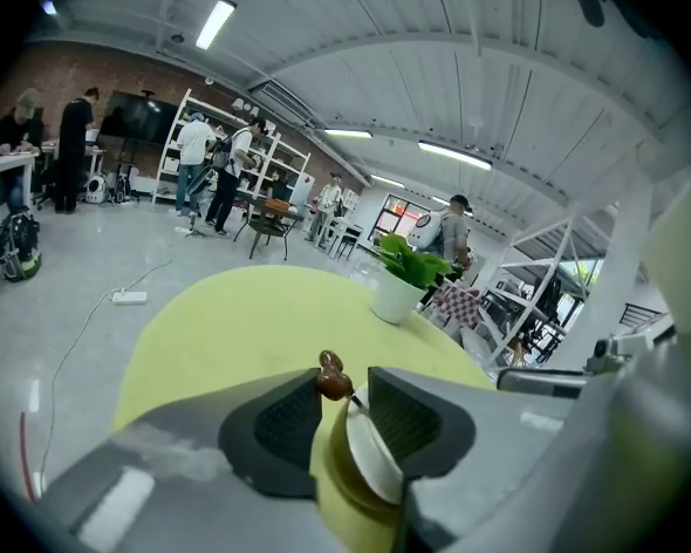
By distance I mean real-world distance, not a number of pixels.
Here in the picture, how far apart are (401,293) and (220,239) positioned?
239.4 centimetres

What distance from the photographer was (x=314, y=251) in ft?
10.62

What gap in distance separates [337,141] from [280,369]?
5.09m

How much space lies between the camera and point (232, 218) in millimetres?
2861

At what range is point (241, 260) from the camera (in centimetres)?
174.5

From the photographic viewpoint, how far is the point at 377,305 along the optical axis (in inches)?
14.26

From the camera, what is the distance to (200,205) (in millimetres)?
2278

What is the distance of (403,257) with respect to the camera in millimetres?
335

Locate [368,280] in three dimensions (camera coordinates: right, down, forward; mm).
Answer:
(398, 72, 3052)

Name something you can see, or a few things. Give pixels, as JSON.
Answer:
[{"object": "spoon", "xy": [335, 377]}]

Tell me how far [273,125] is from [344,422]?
424.7 cm

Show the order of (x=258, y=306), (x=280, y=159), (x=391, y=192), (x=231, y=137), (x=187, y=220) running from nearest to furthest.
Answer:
(x=258, y=306)
(x=231, y=137)
(x=187, y=220)
(x=280, y=159)
(x=391, y=192)

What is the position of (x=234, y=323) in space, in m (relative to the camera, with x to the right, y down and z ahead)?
(-0.127, 0.055, 0.180)

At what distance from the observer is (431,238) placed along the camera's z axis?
1.54m

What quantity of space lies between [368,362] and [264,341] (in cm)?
13.6

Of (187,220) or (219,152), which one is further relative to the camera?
(187,220)

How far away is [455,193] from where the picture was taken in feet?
11.31

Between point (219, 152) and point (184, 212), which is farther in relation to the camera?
point (184, 212)
